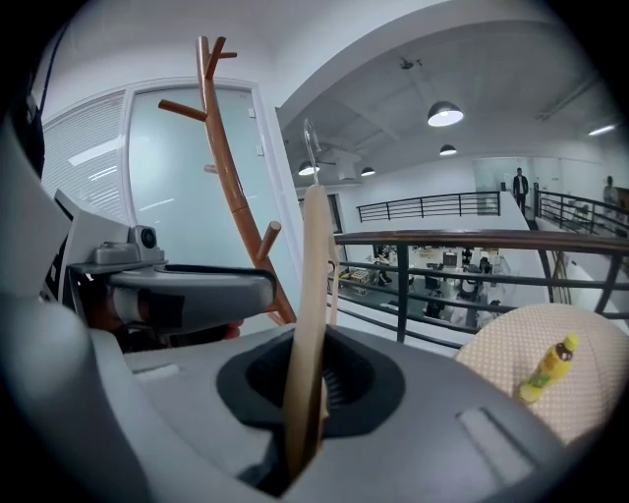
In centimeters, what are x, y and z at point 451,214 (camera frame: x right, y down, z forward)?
(547.6, -141.2, 465.6)

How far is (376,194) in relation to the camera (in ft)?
21.302

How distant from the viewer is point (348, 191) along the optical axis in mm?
6780

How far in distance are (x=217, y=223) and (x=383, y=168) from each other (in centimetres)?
690.3

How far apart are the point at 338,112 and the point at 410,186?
14.209 feet

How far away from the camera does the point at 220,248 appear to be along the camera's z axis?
861 millimetres

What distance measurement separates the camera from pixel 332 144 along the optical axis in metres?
4.420

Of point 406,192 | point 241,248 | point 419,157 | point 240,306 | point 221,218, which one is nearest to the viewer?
point 240,306

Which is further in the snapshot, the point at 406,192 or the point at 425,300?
the point at 406,192

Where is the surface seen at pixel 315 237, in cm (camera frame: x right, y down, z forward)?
(0.0, -0.8, 9.5)

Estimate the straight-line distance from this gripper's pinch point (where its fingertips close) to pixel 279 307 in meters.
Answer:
0.217

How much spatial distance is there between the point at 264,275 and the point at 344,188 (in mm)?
7249

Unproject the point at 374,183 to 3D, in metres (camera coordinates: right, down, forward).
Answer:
(2.789, -3.123, 6.359)

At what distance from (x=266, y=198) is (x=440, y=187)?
269.17 inches

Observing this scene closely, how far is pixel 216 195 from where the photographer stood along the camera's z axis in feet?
2.690

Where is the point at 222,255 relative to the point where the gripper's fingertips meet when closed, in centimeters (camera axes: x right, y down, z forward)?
(-59.4, -1.3, 76.5)

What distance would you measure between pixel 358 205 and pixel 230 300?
7927 mm

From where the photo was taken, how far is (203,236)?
2.586 feet

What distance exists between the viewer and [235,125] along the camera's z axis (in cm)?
82.2

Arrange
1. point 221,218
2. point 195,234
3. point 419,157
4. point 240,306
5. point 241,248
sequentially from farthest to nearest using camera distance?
point 419,157
point 241,248
point 221,218
point 195,234
point 240,306

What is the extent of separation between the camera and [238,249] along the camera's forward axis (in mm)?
941

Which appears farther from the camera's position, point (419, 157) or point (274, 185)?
point (419, 157)

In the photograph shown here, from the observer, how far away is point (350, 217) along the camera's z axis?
22.855ft

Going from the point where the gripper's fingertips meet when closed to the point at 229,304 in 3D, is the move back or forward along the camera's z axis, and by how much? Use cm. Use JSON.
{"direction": "back", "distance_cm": 2.7}

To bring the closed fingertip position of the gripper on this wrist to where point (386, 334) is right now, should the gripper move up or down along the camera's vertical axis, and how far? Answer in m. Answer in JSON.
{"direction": "down", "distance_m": 0.694}

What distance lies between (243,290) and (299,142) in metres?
5.037

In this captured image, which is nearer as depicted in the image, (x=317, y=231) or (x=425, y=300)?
(x=317, y=231)
